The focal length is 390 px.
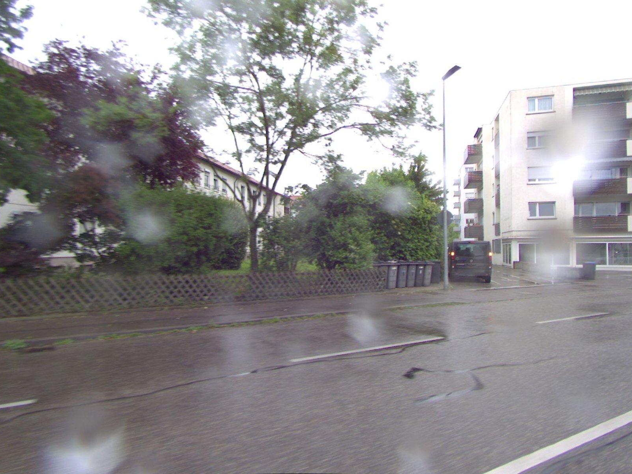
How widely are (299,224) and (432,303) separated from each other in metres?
4.85

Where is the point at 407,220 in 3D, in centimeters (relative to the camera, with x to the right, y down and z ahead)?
(395, -69, 1705)

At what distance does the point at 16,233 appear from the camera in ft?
28.8

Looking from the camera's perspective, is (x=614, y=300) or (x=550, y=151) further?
(x=550, y=151)

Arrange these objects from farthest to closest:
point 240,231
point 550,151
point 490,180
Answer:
point 490,180, point 550,151, point 240,231

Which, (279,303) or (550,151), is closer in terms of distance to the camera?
(279,303)

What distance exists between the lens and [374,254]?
15278mm

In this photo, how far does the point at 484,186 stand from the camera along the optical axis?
41.4 m

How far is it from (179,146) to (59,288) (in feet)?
24.5

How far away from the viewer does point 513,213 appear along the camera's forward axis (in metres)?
32.6

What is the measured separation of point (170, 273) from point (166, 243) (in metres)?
0.76

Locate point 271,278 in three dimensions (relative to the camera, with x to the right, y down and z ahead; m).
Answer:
(-1.38, 1.24, 12.07)

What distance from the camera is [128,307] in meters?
9.22

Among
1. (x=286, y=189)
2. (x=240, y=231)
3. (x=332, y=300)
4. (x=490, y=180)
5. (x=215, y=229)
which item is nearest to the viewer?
(x=215, y=229)

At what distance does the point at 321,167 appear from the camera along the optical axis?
1521 centimetres

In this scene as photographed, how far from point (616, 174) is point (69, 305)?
128ft

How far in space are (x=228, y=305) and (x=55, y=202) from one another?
4.62 m

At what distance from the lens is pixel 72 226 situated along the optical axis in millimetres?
9234

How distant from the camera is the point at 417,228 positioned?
57.6ft

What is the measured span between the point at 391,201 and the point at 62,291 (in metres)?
11.6

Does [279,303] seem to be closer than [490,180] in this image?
Yes

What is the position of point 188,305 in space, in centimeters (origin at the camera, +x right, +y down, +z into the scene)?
(-326, 168, 981)

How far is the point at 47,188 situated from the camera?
926 centimetres
